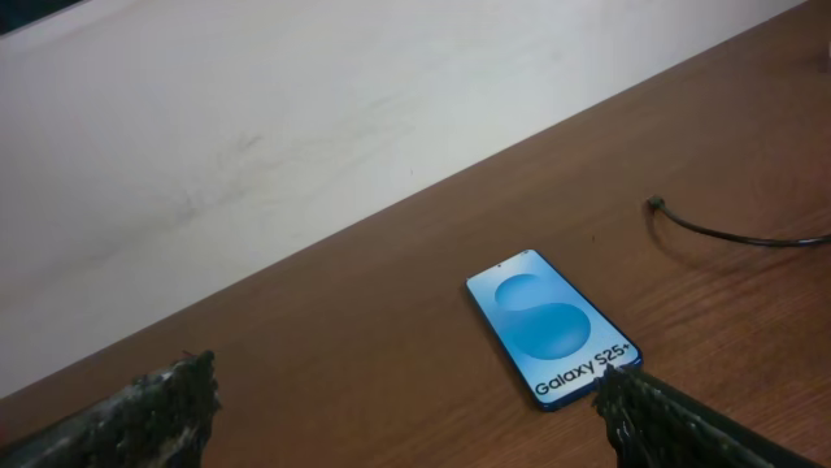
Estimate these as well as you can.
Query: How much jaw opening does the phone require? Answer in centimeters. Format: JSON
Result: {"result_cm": 7.3}
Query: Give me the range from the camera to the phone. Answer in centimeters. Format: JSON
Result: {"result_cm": 30.4}
